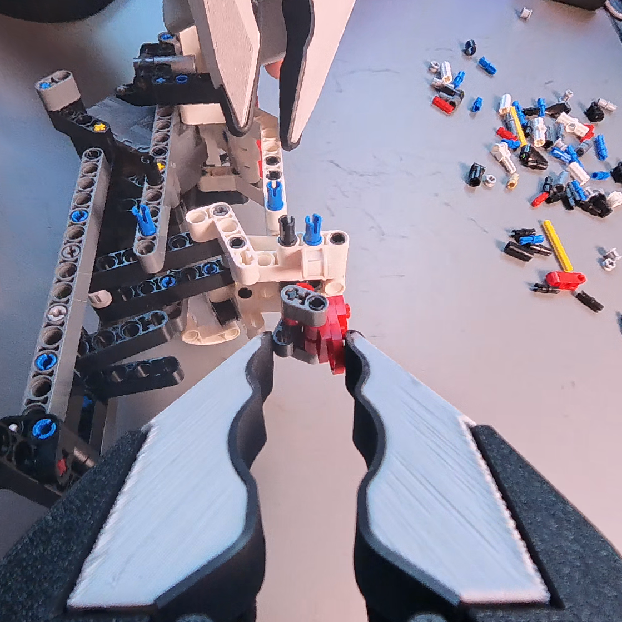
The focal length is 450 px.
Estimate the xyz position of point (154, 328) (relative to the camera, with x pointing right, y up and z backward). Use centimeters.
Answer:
(-4.7, -0.7, -13.5)

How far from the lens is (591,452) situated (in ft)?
0.730

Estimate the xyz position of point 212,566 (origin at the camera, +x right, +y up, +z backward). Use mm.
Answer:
(-15, -39, -61)

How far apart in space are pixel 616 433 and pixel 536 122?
0.774ft

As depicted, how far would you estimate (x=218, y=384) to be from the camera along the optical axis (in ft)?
0.352

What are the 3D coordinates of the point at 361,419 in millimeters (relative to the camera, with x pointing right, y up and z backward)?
(12, -27, -102)

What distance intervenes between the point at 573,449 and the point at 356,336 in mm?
164

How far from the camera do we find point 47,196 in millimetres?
226

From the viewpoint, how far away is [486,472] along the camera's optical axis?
0.080m

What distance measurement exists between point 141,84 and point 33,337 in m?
0.109

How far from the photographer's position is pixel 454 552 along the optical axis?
6.4 cm

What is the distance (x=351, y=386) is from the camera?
0.127m

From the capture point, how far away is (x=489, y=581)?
0.196 feet

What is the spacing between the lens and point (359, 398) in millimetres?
103

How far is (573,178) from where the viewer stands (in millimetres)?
344
